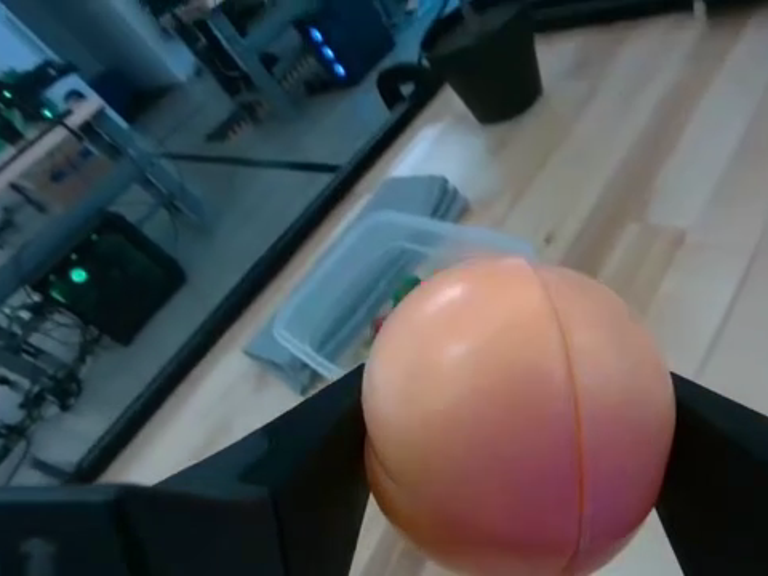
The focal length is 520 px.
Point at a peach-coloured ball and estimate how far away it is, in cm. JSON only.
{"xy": [519, 391], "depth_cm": 7.3}
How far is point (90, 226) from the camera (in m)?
2.658
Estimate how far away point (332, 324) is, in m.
0.391
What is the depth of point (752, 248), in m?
0.322
